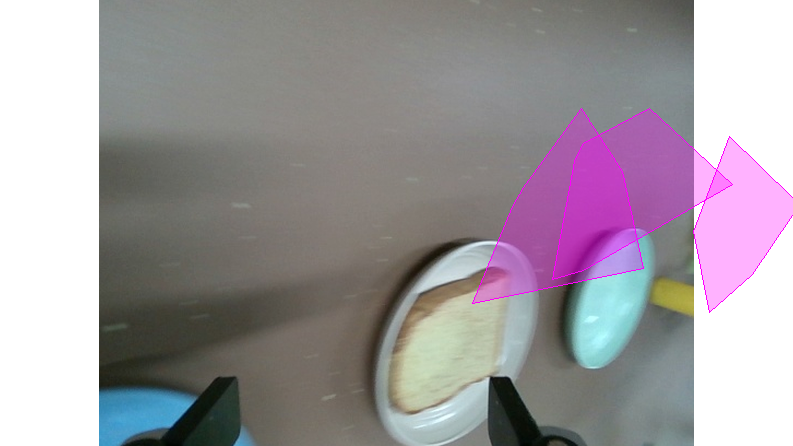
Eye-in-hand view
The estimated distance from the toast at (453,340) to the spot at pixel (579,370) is 13 inches.
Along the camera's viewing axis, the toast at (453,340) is 16 inches out.
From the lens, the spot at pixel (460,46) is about 13 inches away.
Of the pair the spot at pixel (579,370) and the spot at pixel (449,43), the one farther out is the spot at pixel (579,370).
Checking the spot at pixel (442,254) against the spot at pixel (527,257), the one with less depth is the spot at pixel (442,254).
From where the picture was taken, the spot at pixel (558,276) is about 20 inches away.
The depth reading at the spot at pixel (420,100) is 13 inches.
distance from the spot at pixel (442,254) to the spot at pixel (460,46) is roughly 7 inches
